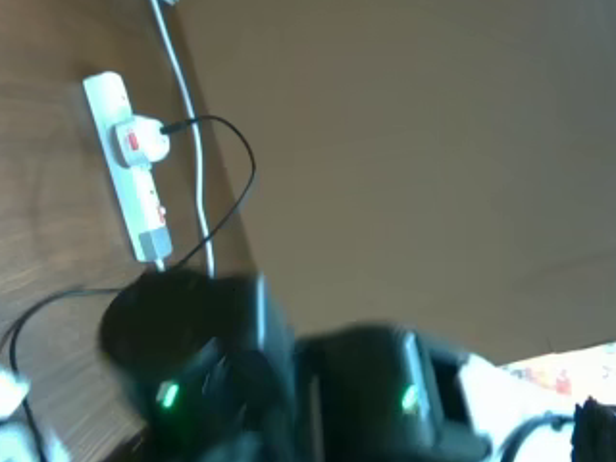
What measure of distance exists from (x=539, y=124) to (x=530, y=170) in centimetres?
7.2

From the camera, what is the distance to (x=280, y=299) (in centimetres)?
106.3

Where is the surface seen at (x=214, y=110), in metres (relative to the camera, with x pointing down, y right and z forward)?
(-0.200, -0.156, 1.028)

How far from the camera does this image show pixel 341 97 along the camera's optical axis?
3.263 ft

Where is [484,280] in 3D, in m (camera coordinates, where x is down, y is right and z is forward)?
(0.078, 0.282, 1.013)

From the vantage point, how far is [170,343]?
24.1 centimetres

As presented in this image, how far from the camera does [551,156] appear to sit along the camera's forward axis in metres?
0.96

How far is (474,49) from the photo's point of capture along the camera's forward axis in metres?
0.95

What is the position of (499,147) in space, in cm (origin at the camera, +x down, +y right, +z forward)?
(-13.1, 29.7, 97.3)

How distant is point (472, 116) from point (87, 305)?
0.67 meters

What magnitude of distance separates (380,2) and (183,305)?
0.82 m

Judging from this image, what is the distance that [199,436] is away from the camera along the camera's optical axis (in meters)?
0.26

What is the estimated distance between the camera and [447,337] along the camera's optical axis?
3.394 feet

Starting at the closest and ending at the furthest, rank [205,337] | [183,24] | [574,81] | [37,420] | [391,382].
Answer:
[205,337]
[391,382]
[37,420]
[574,81]
[183,24]

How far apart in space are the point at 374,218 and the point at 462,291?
0.19 metres

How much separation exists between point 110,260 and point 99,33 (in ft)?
0.92

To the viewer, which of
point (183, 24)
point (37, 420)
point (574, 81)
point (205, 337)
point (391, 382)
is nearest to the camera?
point (205, 337)

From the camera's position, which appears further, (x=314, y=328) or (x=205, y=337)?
(x=314, y=328)

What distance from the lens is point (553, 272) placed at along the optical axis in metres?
1.00

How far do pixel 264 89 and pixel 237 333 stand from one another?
32.31 inches

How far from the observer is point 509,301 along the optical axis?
3.328ft

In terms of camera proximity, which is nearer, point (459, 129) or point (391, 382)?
point (391, 382)
